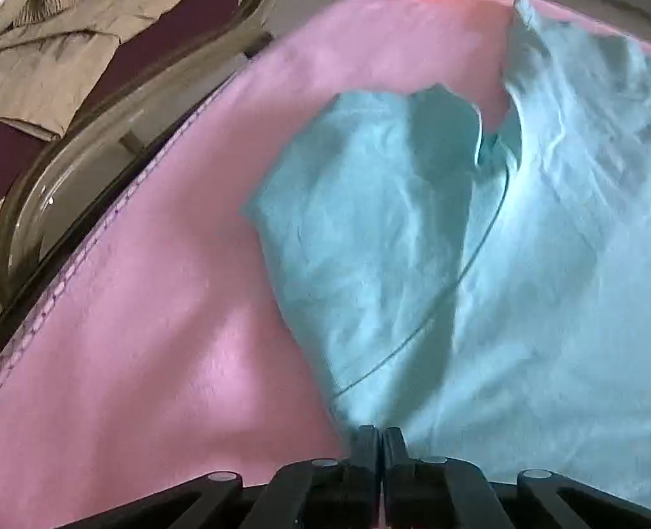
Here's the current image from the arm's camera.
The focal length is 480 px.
- What is the distance between the camera and the point at <115, 380>?
- about 16.6 cm
- Is it the case that the point at <98, 340> is closer to the camera than the point at <442, 453>? True or false?
- false
- Which object has the greater depth, the point at <452, 354> or the point at <313, 228>?
- the point at <313, 228>
